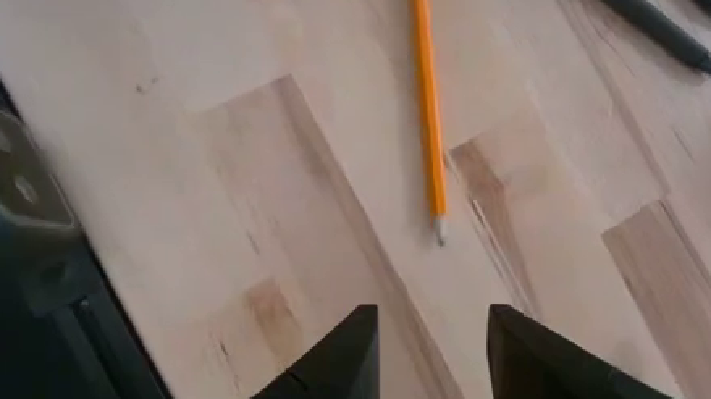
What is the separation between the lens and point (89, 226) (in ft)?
0.621

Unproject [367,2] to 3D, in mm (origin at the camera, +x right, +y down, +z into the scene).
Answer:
(6, -81, 221)

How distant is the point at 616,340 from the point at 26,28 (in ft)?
0.853

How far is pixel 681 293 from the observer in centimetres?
22.4

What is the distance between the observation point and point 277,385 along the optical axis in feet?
0.224

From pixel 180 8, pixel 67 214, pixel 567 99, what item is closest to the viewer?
pixel 67 214

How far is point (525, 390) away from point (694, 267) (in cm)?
19.5

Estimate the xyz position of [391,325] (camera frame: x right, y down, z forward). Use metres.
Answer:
(0.014, 0.049, 0.200)

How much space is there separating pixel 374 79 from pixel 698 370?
0.192m

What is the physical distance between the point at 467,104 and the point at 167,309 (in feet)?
0.468

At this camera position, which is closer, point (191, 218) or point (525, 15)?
point (191, 218)

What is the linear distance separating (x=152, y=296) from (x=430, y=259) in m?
0.104

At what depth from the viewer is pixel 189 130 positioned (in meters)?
0.201

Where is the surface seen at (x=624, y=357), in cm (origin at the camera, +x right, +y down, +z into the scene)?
(11.6, 6.8, 21.4)

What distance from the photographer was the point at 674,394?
21.5 cm

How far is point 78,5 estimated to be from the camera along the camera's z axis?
0.663ft

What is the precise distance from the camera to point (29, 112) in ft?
0.633

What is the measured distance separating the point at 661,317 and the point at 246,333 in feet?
0.584

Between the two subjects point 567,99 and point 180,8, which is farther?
point 567,99

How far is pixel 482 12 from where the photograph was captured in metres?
0.229

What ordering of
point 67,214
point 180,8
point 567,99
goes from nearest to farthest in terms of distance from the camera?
point 67,214 < point 180,8 < point 567,99

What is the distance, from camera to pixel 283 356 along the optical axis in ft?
0.630

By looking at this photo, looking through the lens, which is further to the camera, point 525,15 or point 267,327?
point 525,15
